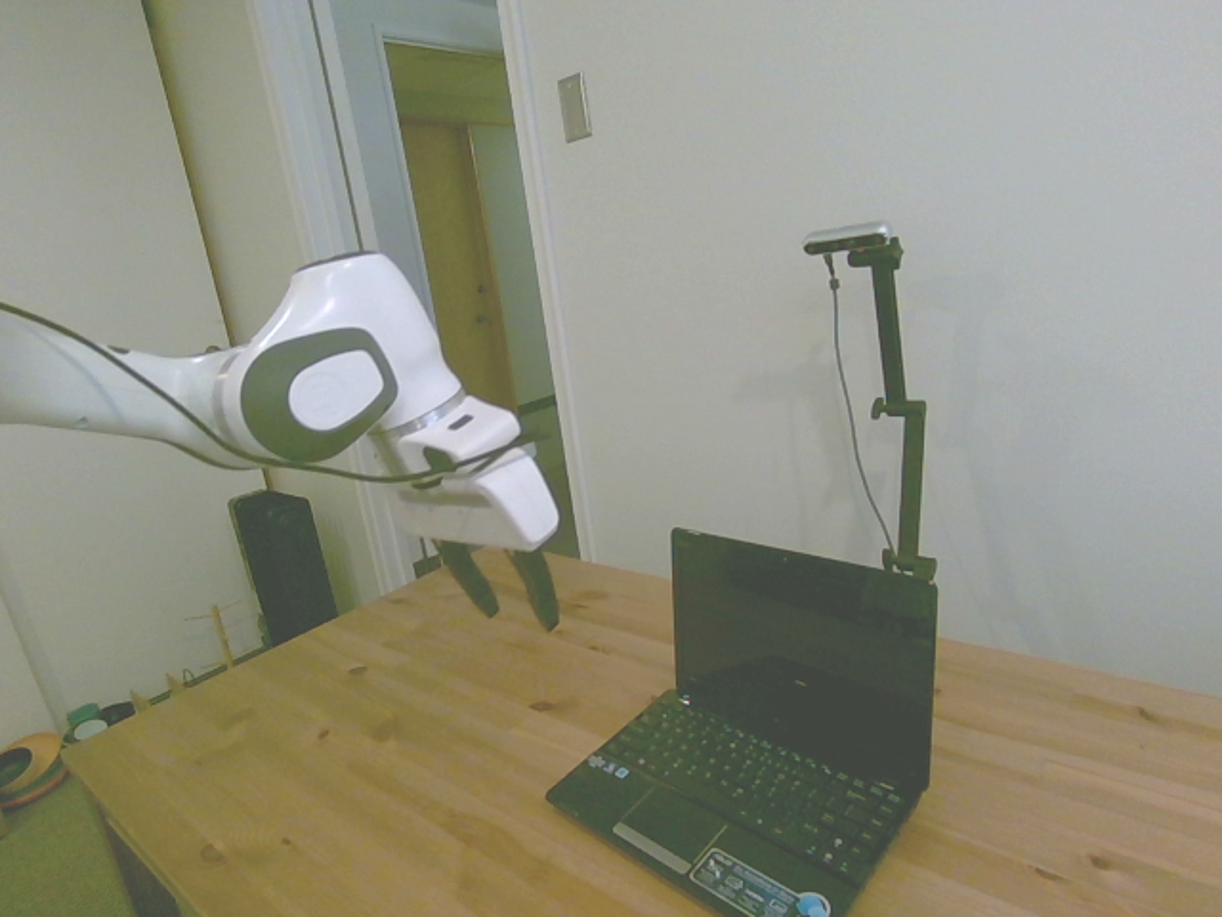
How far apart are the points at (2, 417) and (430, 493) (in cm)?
29.8
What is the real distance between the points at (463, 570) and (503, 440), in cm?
18.1
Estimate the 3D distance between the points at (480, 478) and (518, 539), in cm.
6.3
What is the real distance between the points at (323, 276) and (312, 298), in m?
0.020
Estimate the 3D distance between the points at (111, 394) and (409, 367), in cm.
20.2
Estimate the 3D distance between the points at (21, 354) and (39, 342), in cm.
2.8
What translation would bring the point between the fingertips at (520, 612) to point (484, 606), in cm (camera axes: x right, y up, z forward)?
-3.7, 0.2, 1.9
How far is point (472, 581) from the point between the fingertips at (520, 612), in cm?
5.5
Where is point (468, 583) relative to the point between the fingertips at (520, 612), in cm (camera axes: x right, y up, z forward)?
-5.0, 2.5, 1.1
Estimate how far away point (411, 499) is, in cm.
68.6
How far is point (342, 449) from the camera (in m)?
0.539
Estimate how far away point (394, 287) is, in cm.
57.5
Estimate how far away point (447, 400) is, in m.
0.611
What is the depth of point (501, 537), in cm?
62.2
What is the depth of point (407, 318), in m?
0.579
